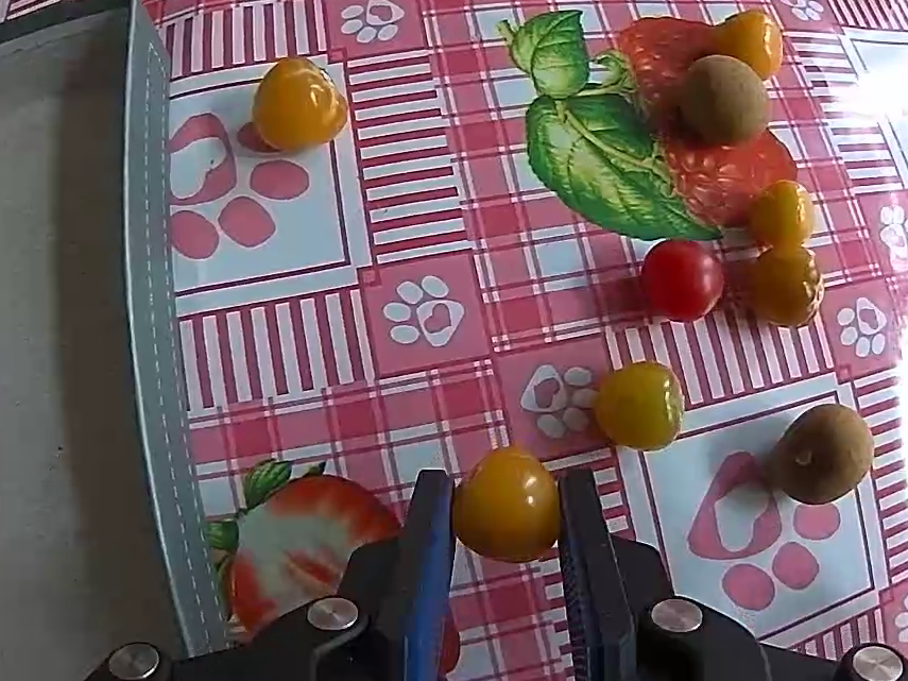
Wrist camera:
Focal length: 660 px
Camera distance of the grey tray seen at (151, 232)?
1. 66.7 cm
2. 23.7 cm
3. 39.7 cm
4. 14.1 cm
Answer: 4
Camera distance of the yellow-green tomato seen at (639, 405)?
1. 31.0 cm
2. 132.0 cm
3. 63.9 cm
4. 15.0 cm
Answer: 4
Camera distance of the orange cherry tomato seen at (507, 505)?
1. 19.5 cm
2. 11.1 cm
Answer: 2
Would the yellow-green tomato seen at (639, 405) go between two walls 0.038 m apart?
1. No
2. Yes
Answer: 2
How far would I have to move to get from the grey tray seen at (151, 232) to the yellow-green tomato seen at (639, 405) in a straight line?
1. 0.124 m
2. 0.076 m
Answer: 1
